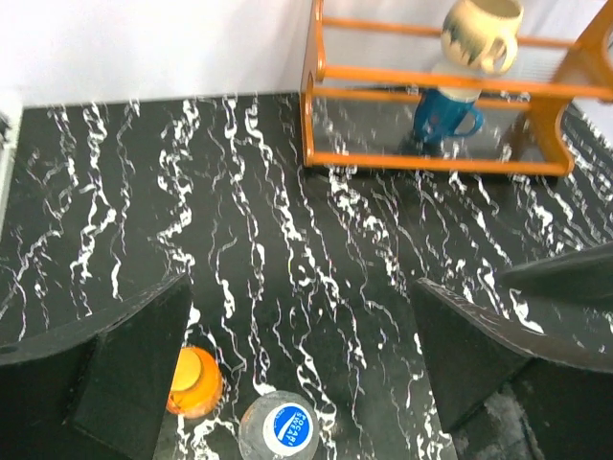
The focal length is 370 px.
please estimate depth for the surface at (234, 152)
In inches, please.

24.9 inches.

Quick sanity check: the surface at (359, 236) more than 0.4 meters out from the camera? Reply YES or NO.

YES.

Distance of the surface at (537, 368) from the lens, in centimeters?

7.3 centimeters.

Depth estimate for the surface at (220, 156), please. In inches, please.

24.7 inches.

